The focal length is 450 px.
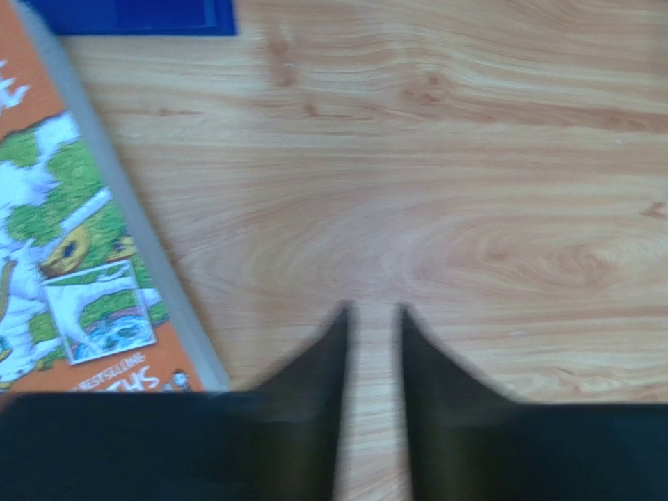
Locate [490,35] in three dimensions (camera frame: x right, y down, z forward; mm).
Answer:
(99, -136, 277)

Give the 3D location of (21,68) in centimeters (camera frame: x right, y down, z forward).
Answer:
(-13.9, -8.2, 21.6)

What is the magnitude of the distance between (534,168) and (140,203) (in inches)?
9.44

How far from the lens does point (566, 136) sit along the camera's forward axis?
0.29 metres

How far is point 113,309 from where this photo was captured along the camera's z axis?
0.23 metres

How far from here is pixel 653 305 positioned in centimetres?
31.7

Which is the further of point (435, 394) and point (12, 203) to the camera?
point (12, 203)

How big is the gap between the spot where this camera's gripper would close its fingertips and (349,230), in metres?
0.12

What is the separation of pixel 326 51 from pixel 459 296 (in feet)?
0.55

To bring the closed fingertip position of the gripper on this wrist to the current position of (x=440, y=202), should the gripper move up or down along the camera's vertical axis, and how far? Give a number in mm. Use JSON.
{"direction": "up", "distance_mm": 50}

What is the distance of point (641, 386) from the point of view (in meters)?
0.32

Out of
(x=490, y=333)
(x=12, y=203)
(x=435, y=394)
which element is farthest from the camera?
(x=490, y=333)

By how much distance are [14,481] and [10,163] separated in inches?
9.03

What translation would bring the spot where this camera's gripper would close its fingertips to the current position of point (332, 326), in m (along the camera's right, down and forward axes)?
(-0.014, -0.001, -0.032)

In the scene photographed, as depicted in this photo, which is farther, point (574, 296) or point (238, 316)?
point (574, 296)

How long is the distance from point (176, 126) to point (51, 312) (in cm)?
10.9

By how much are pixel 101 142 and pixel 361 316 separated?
0.17 meters

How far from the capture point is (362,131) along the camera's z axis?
0.868ft

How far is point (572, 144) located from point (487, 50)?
0.09 metres

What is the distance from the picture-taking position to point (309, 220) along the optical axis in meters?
0.26

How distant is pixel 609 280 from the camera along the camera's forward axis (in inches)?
12.08

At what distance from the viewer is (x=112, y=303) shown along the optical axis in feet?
0.75

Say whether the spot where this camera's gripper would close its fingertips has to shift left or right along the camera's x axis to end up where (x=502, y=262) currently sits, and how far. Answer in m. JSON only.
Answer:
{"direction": "right", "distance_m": 0.097}

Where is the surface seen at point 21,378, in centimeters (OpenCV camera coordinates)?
(-14.5, 6.0, 22.3)

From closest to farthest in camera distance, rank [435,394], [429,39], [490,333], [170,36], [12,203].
[435,394]
[12,203]
[170,36]
[429,39]
[490,333]

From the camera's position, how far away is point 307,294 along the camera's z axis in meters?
0.26

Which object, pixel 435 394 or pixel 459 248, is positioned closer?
pixel 435 394
